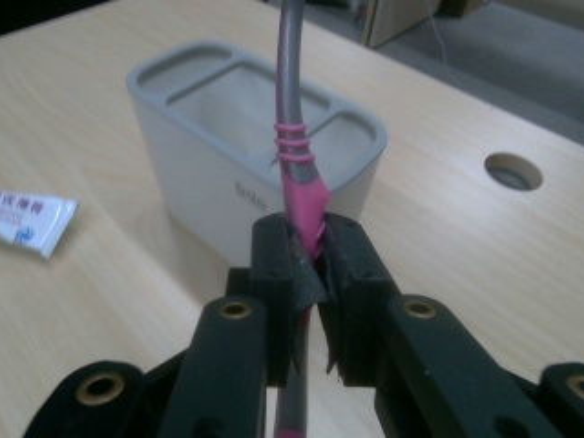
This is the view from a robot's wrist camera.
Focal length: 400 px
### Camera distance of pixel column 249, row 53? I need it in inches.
9.7 inches, roughly.

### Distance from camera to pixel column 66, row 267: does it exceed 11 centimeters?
Yes.

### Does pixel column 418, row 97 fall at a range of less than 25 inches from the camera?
Yes.

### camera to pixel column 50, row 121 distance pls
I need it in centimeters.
Pixel column 50, row 121 sits about 36.6 centimeters away.

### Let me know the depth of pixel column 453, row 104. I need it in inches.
That's 16.8 inches.

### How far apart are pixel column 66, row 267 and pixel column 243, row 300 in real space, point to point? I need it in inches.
Estimated: 9.8 inches.

